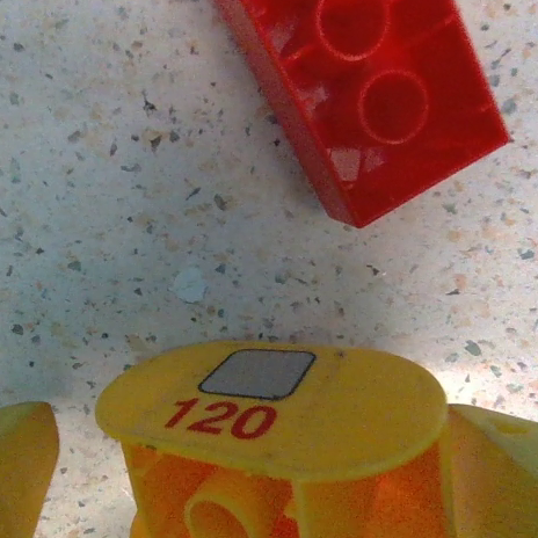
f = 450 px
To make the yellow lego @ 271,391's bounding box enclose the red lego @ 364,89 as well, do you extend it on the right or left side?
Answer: right
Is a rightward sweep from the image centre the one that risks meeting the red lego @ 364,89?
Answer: yes
